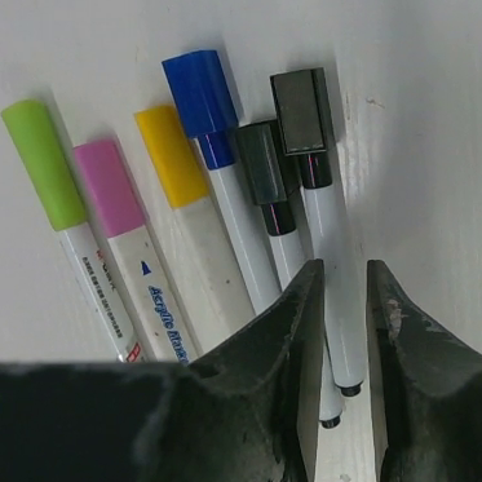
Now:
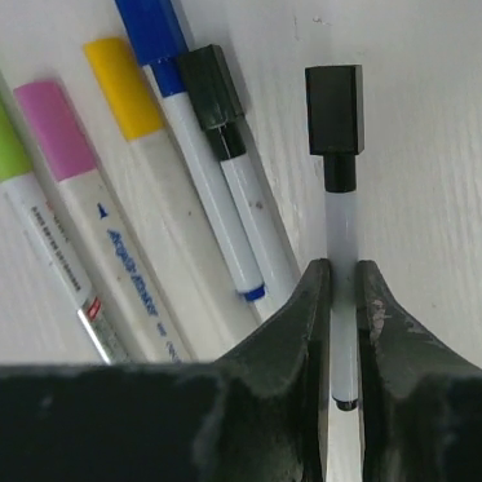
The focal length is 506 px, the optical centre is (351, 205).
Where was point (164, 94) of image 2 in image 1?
[210, 167]
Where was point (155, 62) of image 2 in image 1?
[202, 136]
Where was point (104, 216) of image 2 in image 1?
[146, 273]
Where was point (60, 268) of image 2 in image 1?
[104, 314]
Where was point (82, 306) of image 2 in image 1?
[122, 351]
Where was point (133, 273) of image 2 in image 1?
[170, 328]
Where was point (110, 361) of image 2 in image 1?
hidden
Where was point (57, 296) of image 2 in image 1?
[103, 336]
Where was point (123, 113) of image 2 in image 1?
[169, 182]
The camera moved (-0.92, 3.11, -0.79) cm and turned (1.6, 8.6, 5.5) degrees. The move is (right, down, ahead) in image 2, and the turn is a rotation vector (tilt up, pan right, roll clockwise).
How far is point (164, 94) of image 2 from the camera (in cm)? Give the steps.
Same point in image 1: (210, 167)
Lens distortion: small
Corrected for the turn = (210, 167) rotated by (-1.6, -8.6, -5.5) degrees = (122, 198)
Shift in y = 198 - 94 = 104 px
Pixels from centre = 198 - 205 = -7 px
Depth = (focal length · move down - pixels from centre · move ahead) / shift = (506 · 3.11 - (-7) · (-0.79)) / 104 = (1573.66 - 5.53) / 104 = 1568.13 / 104 = 15.1 cm
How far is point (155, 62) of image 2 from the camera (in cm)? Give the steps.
Same point in image 1: (202, 136)
Lens distortion: small
Corrected for the turn = (202, 136) rotated by (-1.6, -8.6, -5.5) degrees = (110, 166)
Shift in y = 166 - 62 = 104 px
Pixels from centre = 166 - 205 = -39 px
Depth = (focal length · move down - pixels from centre · move ahead) / shift = (506 · 3.11 - (-39) · (-0.79)) / 104 = (1573.66 - 30.81) / 104 = 1542.85 / 104 = 14.8 cm
